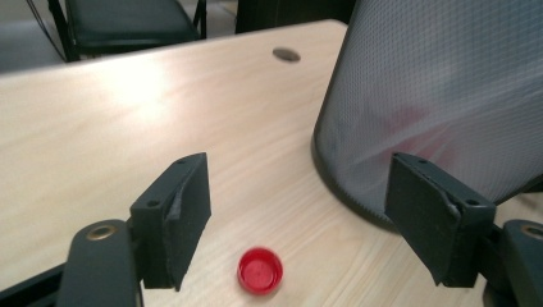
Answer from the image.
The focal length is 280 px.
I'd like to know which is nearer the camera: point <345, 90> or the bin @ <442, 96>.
The bin @ <442, 96> is nearer the lens.

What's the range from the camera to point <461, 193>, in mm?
73 mm.

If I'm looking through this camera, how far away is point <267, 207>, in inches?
Estimated at 9.9 in.

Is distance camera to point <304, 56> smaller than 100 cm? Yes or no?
yes

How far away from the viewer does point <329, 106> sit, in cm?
About 26.3 cm from the camera.

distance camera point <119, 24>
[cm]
It's 88.9 cm away.

